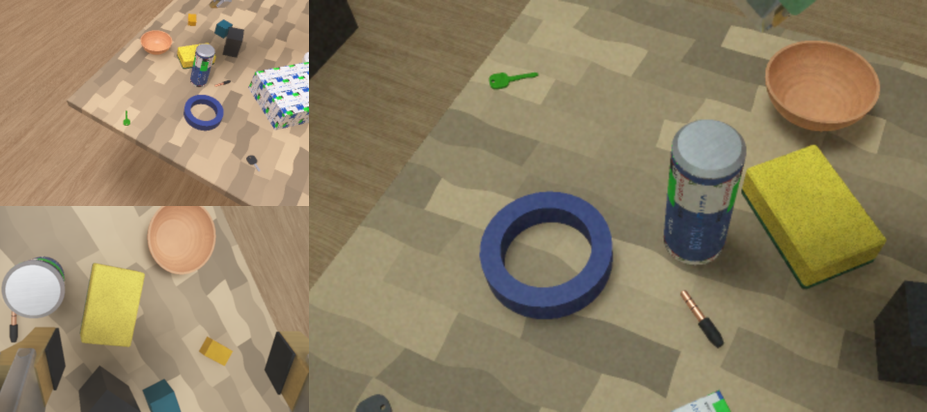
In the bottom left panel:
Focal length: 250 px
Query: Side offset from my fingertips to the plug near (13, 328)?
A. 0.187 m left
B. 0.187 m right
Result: A
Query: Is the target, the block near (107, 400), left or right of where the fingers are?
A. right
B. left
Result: B
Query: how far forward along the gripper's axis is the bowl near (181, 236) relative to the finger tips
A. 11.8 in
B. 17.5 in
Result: A
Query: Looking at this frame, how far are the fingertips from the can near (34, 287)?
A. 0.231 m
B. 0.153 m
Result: B
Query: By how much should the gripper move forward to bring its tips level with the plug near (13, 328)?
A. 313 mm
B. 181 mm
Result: B
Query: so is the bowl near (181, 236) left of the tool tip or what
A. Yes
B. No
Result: B
